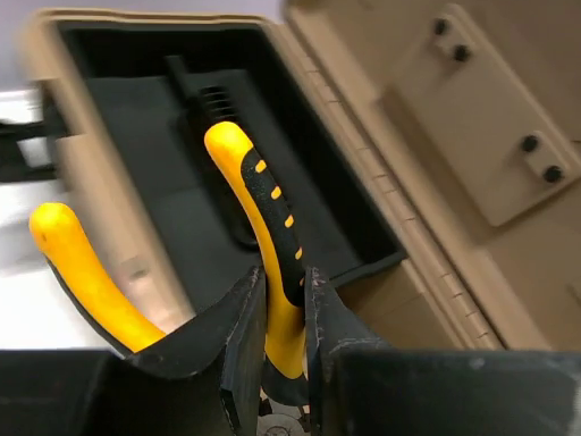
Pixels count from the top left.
> What is the depth value of the point at column 514, row 293? Answer in cm.
Around 38.0 cm.
> Estimate how far the point at column 516, row 196 lies from the point at column 537, row 114 in the physical scene. Answer in cm.
Around 6.5 cm.
> So how far away from us is the point at column 385, row 22 in this picture? Answer in cm.
Around 40.1 cm.
> Is the separation between the point at column 516, row 196 and the camera under 20 cm? Return a boolean.
False
> The point at column 35, row 84 — depth? Answer in cm.
Around 31.1 cm.
> Check whether the distance from the camera to the point at column 220, row 151 is below 6.1 cm. Return a boolean.
False
> What's the depth of the point at column 478, row 92 in this frame? Answer in cm.
Around 35.4 cm.
